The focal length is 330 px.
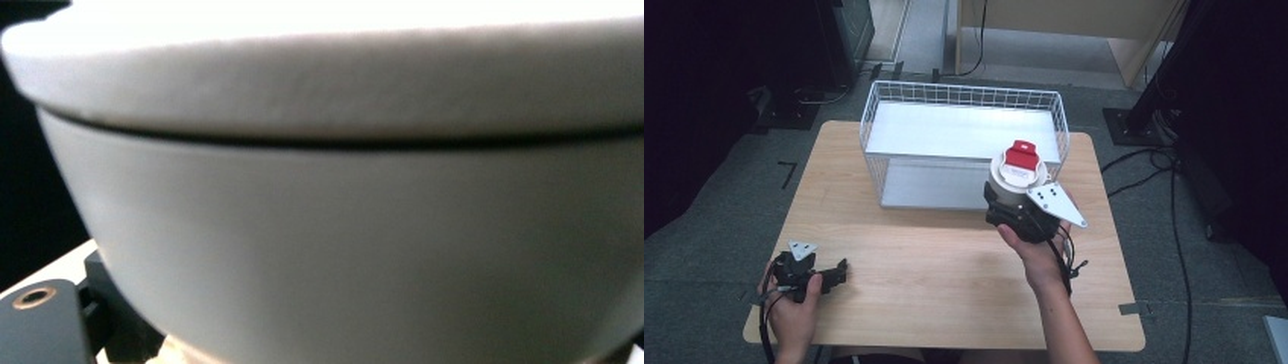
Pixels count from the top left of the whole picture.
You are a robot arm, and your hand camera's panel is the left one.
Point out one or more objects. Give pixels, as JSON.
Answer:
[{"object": "white cup", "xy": [363, 228]}]

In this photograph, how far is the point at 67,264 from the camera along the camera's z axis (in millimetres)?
479
